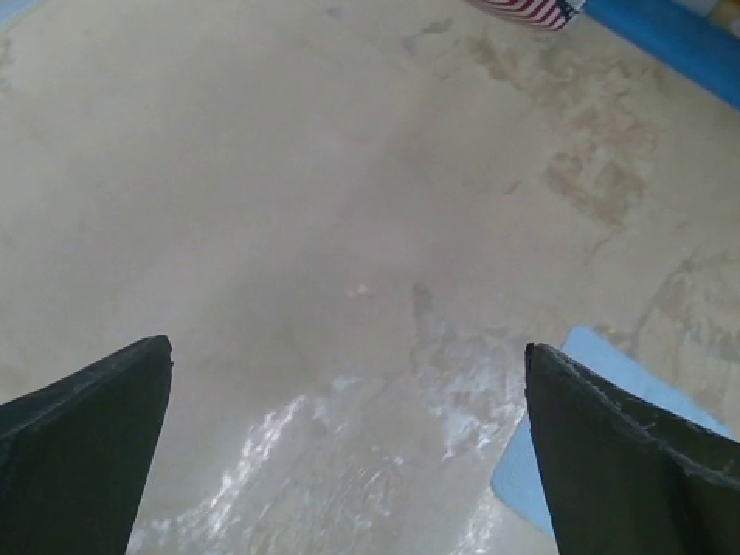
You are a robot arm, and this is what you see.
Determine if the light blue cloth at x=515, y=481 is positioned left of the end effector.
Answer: no
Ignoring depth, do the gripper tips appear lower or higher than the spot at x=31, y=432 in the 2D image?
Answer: higher
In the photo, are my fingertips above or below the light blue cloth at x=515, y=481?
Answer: above
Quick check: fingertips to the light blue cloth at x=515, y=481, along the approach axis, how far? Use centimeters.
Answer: 6.3 centimeters
